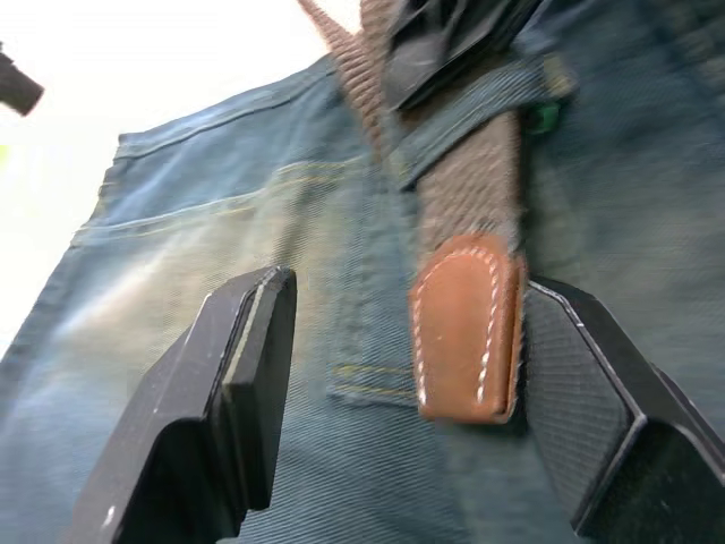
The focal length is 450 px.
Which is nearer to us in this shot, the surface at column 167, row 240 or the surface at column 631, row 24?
surface at column 631, row 24
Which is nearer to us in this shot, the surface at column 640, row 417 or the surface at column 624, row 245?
surface at column 640, row 417
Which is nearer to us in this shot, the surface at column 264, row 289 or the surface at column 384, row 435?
surface at column 264, row 289
